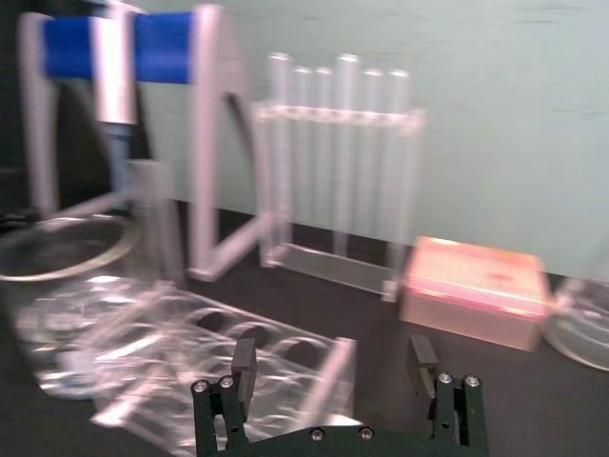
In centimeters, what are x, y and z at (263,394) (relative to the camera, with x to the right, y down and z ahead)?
(-3.2, 13.1, 29.5)

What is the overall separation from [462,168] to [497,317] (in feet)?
1.487

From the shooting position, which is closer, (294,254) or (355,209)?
(294,254)

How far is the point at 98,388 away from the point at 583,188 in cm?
76.2

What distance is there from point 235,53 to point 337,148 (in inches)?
16.85

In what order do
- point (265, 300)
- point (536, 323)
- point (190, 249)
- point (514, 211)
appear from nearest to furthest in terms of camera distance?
point (536, 323), point (265, 300), point (190, 249), point (514, 211)

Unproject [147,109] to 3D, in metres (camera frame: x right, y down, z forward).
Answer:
(-0.389, -0.298, 0.924)

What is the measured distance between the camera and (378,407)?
29.0 centimetres

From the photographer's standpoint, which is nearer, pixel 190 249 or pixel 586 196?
pixel 190 249

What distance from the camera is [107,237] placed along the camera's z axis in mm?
313

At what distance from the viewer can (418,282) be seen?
0.345m

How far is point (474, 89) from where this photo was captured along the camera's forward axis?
0.645 m

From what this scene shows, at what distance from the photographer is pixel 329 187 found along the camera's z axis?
84.9cm

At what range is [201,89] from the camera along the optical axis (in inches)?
14.51

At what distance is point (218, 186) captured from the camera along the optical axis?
0.989 metres

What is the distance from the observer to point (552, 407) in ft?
0.937

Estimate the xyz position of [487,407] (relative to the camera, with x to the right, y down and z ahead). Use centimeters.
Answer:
(14.1, 13.7, 28.6)

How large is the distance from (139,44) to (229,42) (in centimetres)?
10.4

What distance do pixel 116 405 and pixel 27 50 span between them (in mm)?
461

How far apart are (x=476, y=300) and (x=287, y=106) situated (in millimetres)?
255

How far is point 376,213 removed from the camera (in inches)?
33.05

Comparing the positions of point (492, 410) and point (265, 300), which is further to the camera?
point (265, 300)

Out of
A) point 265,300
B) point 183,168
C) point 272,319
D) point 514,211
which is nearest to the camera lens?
point 272,319
